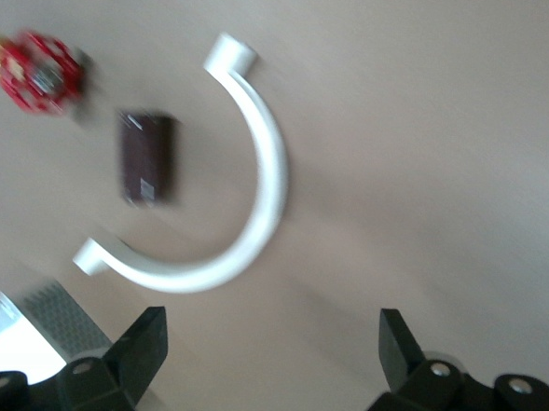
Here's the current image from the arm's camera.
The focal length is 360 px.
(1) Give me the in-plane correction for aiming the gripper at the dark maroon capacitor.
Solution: 9 centimetres to the left and 9 centimetres up
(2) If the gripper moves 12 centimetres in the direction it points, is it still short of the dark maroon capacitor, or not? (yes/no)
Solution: No
